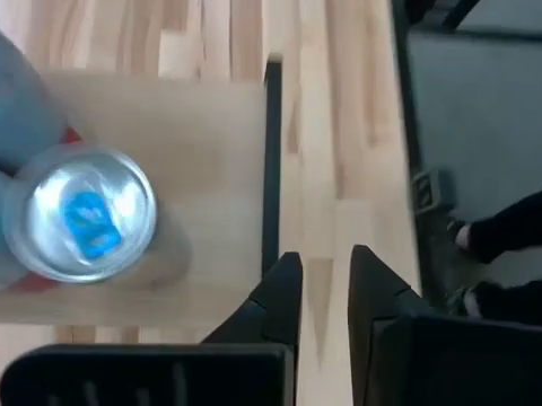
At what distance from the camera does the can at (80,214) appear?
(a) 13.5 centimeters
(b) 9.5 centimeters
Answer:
a
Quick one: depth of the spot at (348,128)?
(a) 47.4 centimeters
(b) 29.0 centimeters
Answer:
a
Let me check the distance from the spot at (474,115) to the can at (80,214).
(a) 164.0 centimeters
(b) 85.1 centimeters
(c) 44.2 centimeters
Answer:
a
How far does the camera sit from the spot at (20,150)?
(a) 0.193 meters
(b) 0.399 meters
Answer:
a
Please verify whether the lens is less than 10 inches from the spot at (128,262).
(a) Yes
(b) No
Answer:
a
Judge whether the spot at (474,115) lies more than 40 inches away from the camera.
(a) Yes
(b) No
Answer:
a
